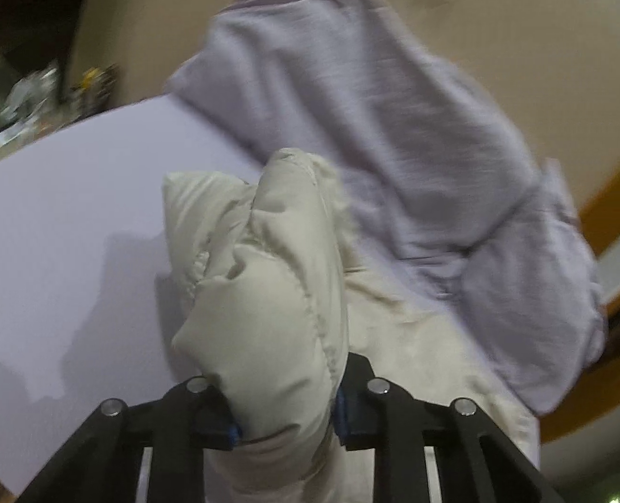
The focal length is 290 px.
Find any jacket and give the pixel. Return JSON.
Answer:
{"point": [272, 311]}
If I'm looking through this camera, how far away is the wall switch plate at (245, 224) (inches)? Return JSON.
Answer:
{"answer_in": null}
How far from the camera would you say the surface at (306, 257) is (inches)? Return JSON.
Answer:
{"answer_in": 3.5}
